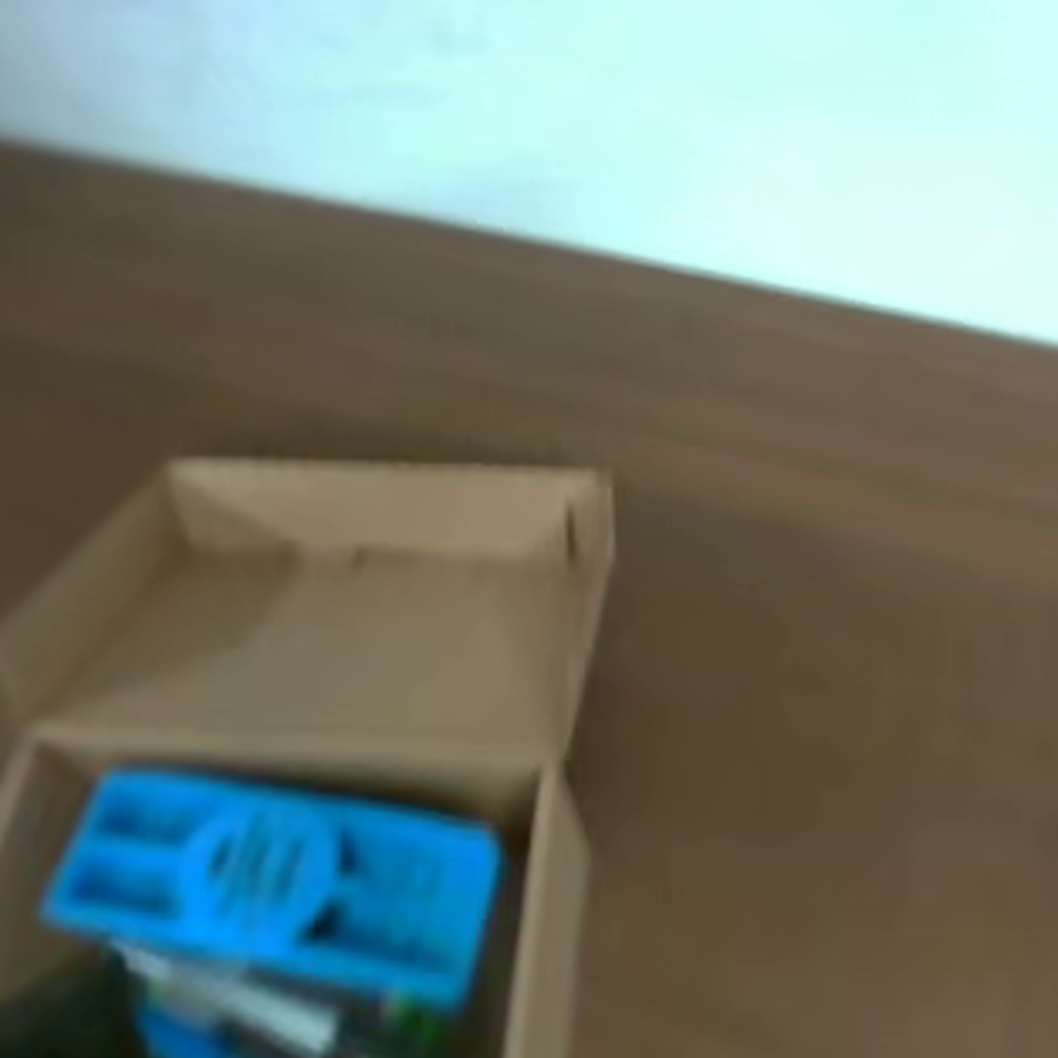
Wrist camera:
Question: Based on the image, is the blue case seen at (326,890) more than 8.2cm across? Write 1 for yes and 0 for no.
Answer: 0

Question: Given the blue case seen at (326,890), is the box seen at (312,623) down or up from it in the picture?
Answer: up

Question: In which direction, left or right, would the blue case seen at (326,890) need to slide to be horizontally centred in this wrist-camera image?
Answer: right

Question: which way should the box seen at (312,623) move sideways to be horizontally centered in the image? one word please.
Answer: right

